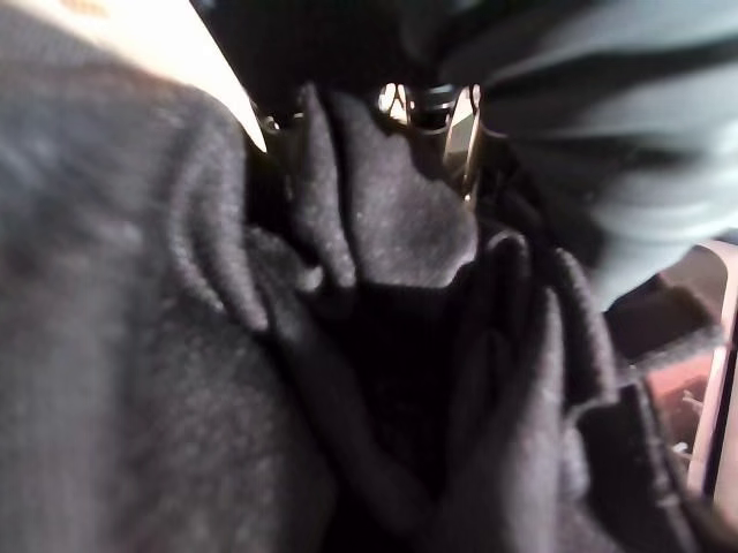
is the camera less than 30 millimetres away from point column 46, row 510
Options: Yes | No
No
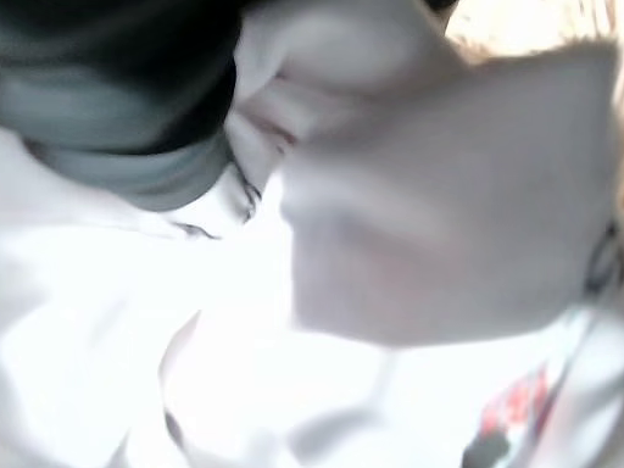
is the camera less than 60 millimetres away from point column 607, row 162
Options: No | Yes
No
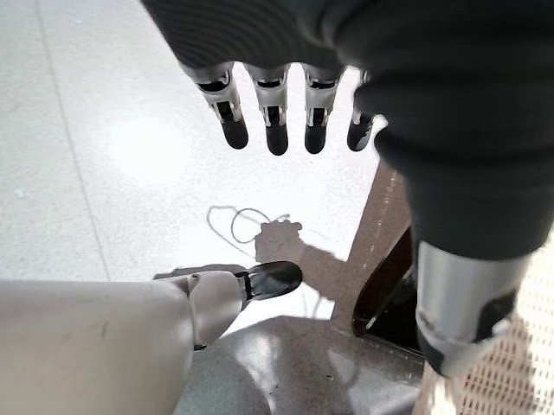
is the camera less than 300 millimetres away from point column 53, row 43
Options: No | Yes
No
